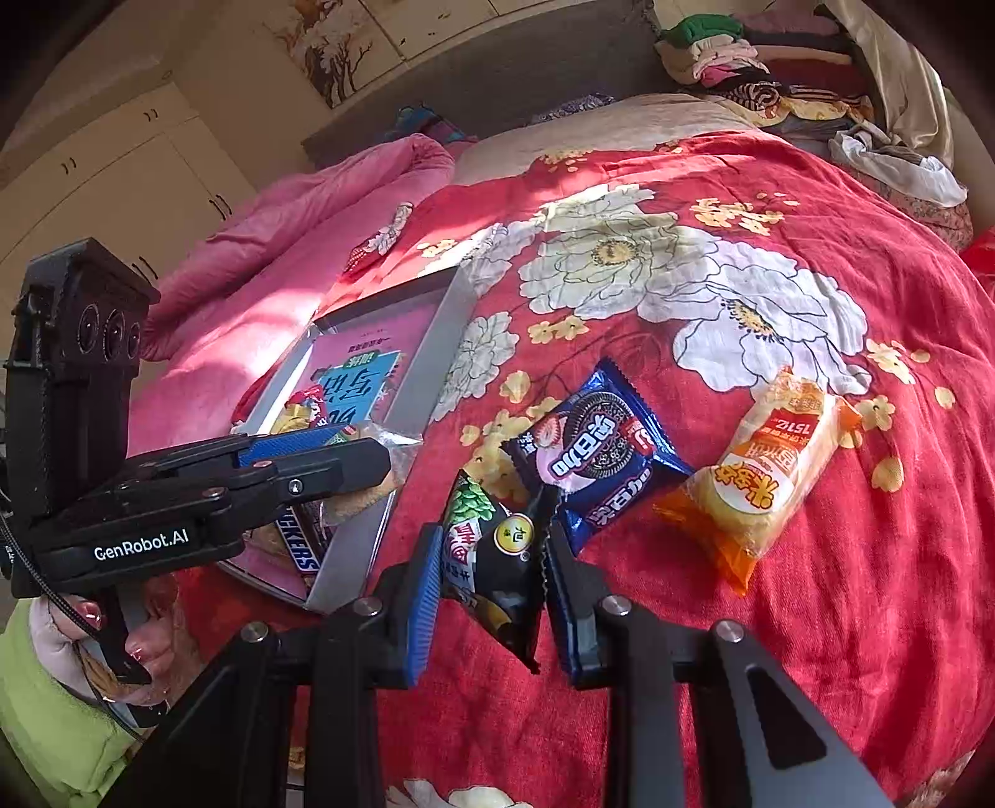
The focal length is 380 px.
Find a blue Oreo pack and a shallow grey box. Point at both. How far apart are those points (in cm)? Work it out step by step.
Blue Oreo pack: at (602, 444), depth ≈ 15.9 cm
Shallow grey box: at (347, 565), depth ≈ 19.1 cm
Offset across the image ≈ 14.4 cm
Depth offset = 19.1 - 15.9 = 3.2 cm
Total distance = sqrt(offset across the image^2 + depth offset^2) = sqrt(14.4^2 + 3.2^2) = 14.8 cm
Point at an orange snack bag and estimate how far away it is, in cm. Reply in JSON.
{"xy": [734, 506], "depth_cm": 11.4}
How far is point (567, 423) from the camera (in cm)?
17.0
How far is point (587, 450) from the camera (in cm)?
16.0
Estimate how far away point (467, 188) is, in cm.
60.9
